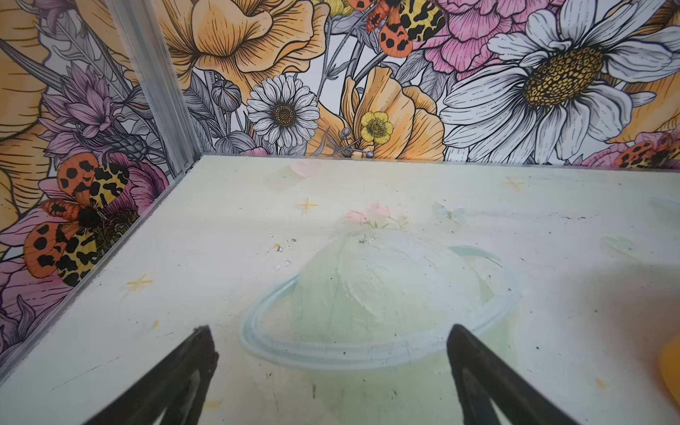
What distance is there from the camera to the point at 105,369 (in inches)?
7.25

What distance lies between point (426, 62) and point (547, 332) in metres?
0.353

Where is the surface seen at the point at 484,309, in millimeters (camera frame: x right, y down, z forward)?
(143, 92, 225)

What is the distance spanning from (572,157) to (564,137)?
0.051m

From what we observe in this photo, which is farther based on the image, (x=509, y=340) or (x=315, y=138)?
(x=315, y=138)

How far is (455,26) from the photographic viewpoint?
1.121ft

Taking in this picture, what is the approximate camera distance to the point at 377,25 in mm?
345

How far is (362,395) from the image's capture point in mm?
175

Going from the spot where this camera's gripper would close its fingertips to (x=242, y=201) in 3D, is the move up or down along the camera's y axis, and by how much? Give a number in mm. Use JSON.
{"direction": "up", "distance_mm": 56}

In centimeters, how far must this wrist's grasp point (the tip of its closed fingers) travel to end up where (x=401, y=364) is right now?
12.9

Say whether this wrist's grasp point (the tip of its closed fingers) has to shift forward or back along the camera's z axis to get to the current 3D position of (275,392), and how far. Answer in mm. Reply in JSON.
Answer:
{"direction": "forward", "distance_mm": 81}

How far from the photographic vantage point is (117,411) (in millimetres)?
59

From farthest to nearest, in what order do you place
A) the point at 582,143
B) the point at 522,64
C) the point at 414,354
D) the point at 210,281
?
the point at 582,143, the point at 522,64, the point at 210,281, the point at 414,354

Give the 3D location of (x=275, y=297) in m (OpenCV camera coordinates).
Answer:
(-0.056, 0.083, 0.232)

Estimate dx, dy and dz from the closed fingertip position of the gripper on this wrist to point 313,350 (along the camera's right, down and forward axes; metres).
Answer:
(-0.015, 0.061, 0.103)

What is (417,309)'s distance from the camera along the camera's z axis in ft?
0.737

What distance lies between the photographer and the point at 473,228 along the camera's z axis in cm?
30.6

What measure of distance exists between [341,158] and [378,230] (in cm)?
20.3

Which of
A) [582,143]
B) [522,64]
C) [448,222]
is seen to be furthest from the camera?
[582,143]

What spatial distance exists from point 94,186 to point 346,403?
374 millimetres

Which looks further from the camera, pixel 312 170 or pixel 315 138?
pixel 315 138

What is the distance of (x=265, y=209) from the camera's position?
1.067ft

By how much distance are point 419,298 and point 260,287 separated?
0.518 feet

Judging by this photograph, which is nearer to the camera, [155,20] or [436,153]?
[155,20]

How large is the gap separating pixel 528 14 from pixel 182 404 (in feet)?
1.685

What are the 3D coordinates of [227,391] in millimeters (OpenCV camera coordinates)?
(-77, 128, 175)

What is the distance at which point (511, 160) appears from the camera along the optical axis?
0.457 m
